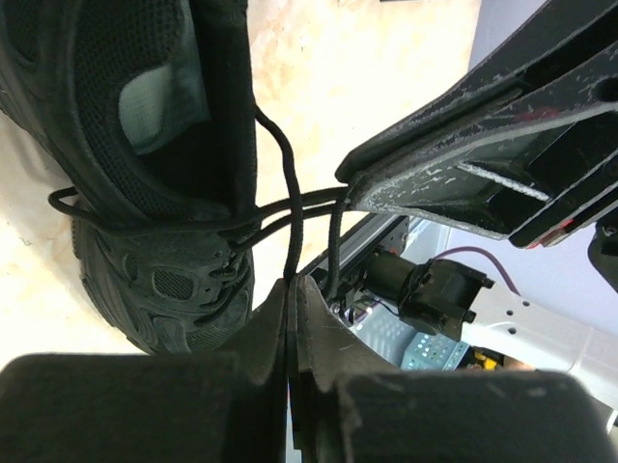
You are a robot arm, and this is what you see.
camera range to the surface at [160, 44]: 4.3 inches
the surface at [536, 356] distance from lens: 16.7 inches
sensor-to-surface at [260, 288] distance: 15.7 inches
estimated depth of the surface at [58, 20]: 4.4 inches
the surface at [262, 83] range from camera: 11.7 inches
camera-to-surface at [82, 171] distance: 5.7 inches
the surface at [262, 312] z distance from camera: 4.1 inches
